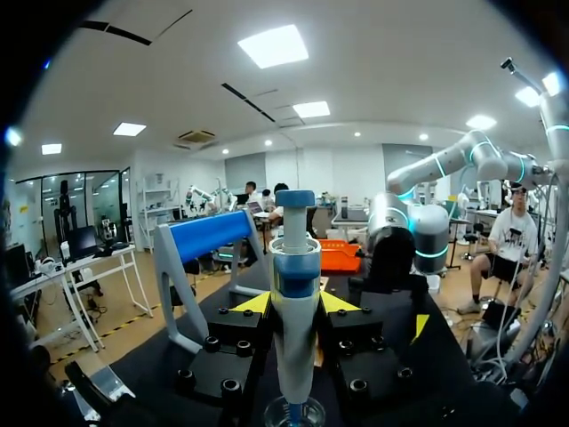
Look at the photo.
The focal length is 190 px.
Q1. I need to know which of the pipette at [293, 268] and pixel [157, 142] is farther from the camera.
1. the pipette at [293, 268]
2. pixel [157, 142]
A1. 2.

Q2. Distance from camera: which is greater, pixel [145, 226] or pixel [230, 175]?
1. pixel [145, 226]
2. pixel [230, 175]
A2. 2.

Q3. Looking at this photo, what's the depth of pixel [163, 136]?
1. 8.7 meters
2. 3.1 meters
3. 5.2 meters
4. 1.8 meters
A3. 2.

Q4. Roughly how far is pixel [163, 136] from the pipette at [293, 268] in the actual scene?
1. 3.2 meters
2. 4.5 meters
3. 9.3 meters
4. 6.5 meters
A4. 2.

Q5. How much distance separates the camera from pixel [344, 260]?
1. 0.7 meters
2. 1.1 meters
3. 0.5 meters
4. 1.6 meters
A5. 1.

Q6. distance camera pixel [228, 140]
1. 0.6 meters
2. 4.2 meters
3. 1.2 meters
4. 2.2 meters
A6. 2.

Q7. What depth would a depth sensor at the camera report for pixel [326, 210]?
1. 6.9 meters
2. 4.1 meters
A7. 2.

